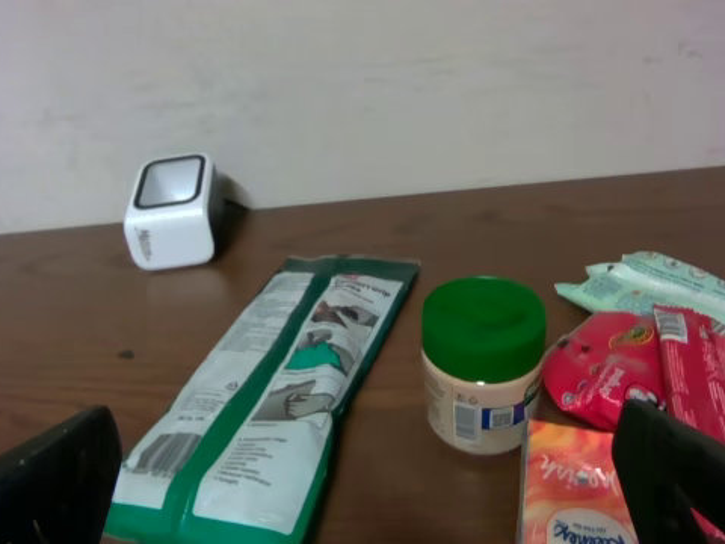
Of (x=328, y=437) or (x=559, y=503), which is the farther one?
(x=328, y=437)

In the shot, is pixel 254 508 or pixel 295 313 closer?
pixel 254 508

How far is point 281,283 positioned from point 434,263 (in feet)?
0.475

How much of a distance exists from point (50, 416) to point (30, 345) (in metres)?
0.115

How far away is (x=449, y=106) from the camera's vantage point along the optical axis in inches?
22.19

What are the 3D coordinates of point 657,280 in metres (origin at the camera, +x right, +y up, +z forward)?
(0.215, -0.006, 0.356)

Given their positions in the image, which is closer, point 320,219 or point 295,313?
point 295,313

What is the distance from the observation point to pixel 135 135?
0.594 meters

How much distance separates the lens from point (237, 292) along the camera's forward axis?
18.43 inches

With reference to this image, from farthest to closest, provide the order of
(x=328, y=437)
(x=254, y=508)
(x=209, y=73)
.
(x=209, y=73) → (x=328, y=437) → (x=254, y=508)

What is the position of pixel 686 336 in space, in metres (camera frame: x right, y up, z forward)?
(0.189, -0.038, 0.285)

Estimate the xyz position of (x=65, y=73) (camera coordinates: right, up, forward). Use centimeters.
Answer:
(-34.2, 22.9, 55.7)

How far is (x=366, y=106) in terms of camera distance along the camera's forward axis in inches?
22.30

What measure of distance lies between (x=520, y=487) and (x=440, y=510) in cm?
4.4

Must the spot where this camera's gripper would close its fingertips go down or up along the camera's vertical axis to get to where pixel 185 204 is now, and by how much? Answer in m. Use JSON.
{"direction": "up", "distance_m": 0.104}

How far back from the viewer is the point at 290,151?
599mm

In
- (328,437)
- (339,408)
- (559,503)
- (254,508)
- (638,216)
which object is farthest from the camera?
(638,216)

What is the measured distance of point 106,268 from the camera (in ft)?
1.789

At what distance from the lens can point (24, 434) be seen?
1.117ft

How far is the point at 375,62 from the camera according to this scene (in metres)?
0.540

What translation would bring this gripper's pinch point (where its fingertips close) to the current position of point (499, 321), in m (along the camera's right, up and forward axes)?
(0.071, 0.009, 0.156)

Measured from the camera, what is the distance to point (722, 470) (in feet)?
0.224

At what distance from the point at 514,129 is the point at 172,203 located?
39.4 centimetres

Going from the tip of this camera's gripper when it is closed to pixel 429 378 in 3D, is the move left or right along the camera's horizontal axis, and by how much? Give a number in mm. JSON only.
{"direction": "right", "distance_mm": 38}

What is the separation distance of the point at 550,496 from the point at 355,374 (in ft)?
0.480

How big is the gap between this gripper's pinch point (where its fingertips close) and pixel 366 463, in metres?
0.206

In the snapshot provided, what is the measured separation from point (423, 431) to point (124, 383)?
0.233 meters
